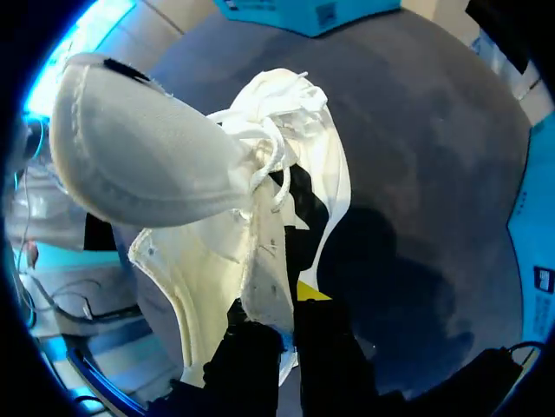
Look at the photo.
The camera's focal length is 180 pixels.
Tell me the distance from the camera to the point at (184, 86).
=> 0.271 m
Between the point at (184, 86) and the point at (414, 85), how far is it?
=> 0.421 m
What's the z-distance of the point at (384, 306) from the camera?
=> 0.159 m
